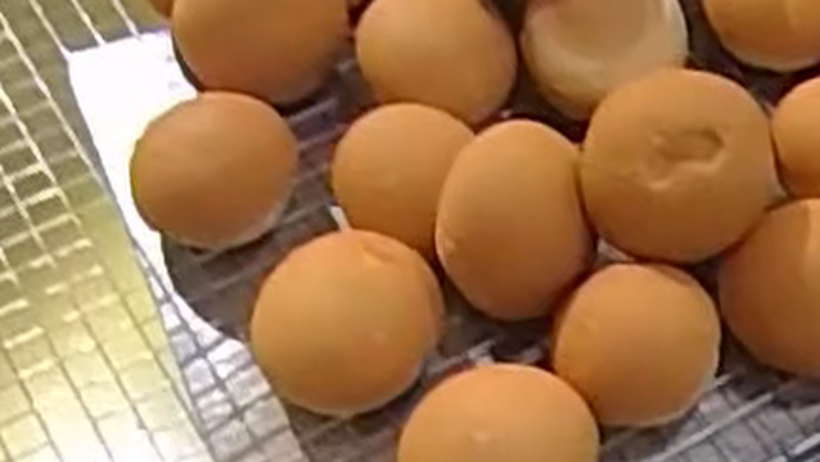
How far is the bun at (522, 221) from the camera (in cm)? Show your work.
Edge pixels: (513, 119), (512, 321)
Real size ≈ 9.1 cm
Size in the image = sqrt((513 - 512)^2 + (321 - 119)^2) = 202 px
Focal length ≈ 1500 px
Distance = focal length * real size / size in the image = 1500 * 9.1 / 202 = 67.6 cm
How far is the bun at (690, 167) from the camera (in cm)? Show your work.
Edge pixels: (576, 167), (776, 167)
Real size ≈ 8.8 cm
Size in the image = 776 - 576 = 200 px
Distance = focal length * real size / size in the image = 1500 * 8.8 / 200 = 66.0 cm
